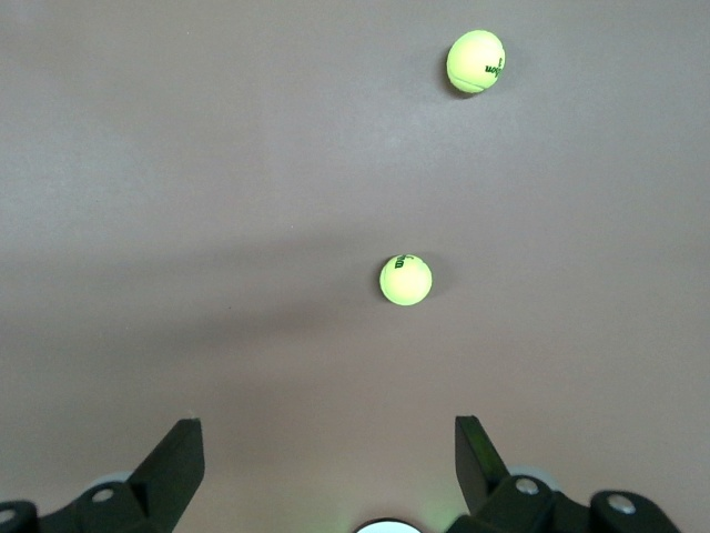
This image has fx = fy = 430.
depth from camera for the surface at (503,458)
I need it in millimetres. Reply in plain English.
679 millimetres or so.
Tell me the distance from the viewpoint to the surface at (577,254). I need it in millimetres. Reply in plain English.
It's roughly 600 millimetres from the lens.
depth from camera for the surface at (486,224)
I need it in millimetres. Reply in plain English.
About 592 millimetres from the camera.
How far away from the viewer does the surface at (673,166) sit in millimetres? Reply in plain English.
That's 570 millimetres.
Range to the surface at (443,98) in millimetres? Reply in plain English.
It's roughly 554 millimetres from the lens.
